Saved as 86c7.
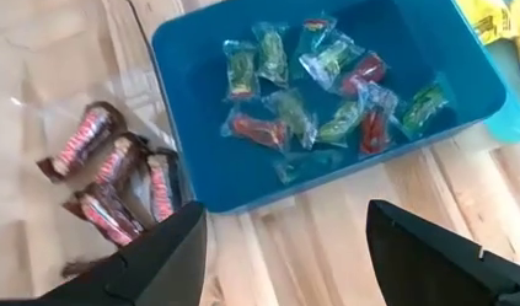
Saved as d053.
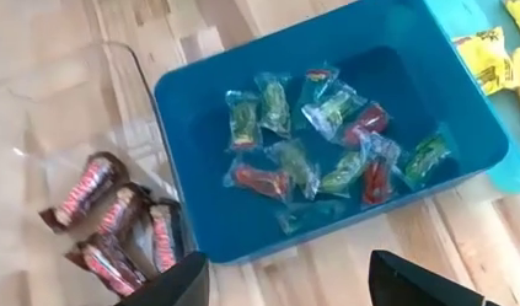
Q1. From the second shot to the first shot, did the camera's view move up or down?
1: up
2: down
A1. 2

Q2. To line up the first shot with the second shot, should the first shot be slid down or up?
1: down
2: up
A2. 1

